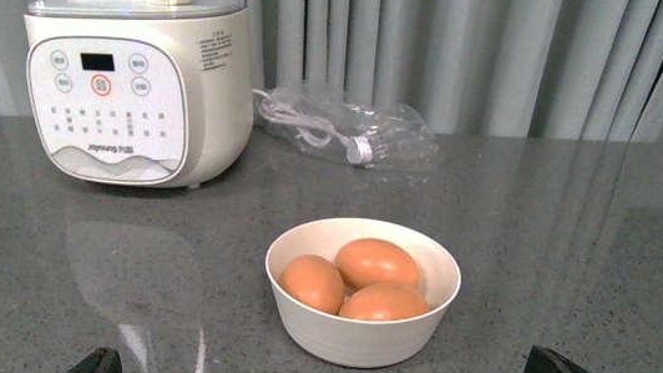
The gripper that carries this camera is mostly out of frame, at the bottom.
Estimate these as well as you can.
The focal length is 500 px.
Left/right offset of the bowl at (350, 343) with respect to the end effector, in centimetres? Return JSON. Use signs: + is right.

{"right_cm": 3.5}

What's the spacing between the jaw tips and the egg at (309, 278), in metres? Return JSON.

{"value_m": 0.203}

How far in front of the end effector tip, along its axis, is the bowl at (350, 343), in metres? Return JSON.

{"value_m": 0.136}

